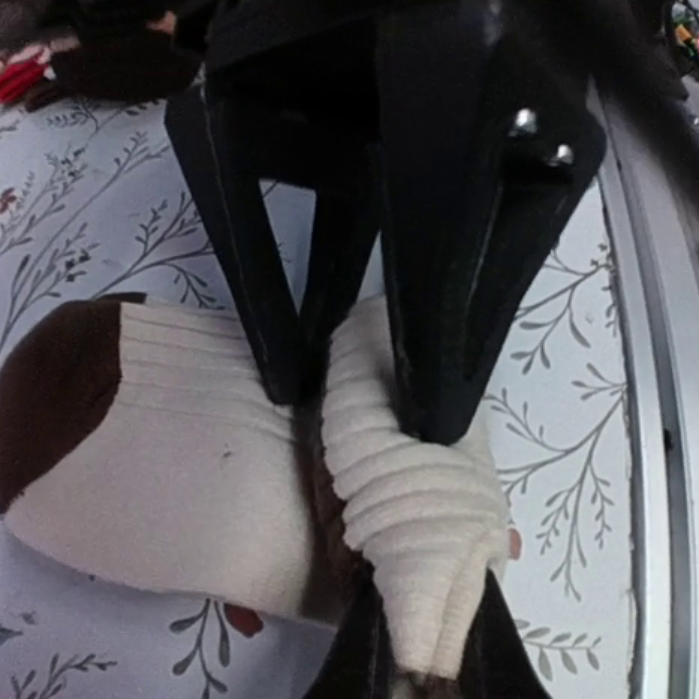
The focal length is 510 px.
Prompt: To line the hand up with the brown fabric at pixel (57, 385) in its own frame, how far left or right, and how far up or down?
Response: Move 0.094 meters left and 0.029 meters up.

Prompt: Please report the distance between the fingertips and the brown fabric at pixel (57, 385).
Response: Close to 0.102 meters.

